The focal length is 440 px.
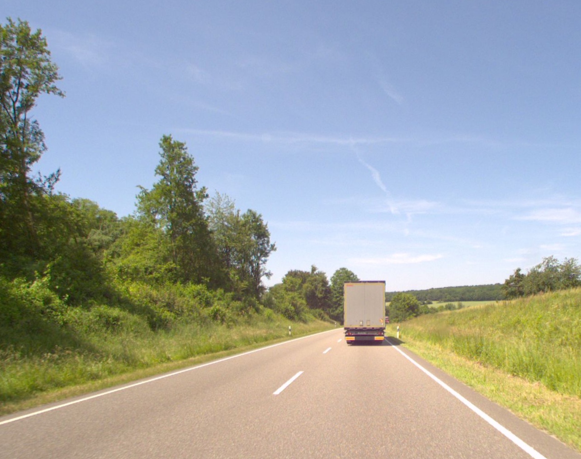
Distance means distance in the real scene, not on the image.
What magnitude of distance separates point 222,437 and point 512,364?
28.8 ft

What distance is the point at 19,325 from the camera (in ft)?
53.9

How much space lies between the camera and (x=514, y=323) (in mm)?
22464

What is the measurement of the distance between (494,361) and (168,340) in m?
16.9

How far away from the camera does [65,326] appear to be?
19474mm

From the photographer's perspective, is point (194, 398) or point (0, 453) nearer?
point (0, 453)

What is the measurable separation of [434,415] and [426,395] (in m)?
1.92

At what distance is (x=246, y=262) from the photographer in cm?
6648

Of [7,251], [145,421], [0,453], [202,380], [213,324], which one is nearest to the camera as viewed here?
[0,453]

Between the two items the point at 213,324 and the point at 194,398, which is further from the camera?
the point at 213,324

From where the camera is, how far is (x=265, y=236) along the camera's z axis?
72345 millimetres

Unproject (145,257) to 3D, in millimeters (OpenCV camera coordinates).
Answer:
(-13735, 2955, 45702)

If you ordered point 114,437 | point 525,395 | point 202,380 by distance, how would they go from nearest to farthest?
point 114,437 < point 525,395 < point 202,380

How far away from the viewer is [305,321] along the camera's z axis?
78.6 m

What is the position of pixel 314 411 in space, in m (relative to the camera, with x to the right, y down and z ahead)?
(0.39, 2.97, 6.99)

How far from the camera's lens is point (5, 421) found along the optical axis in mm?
7187

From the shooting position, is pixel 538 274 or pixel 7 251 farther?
pixel 538 274

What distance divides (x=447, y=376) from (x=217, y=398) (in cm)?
612

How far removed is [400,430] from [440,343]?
1861cm

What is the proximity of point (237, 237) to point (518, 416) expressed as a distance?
60546 millimetres

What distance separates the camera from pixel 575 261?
220ft

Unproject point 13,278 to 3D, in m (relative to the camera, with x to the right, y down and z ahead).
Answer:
(-13.23, 2.56, 23.61)

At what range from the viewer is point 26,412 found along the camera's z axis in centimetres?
783
